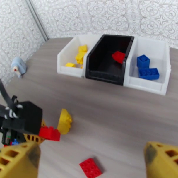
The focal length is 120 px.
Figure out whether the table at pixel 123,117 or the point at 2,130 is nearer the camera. The point at 2,130.
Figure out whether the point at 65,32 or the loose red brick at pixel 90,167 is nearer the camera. The loose red brick at pixel 90,167.
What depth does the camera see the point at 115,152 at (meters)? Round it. 0.25 meters.
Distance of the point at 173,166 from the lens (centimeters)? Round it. 5 centimeters.
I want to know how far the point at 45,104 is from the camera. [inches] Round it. 16 inches.
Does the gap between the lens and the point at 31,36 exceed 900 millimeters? No.
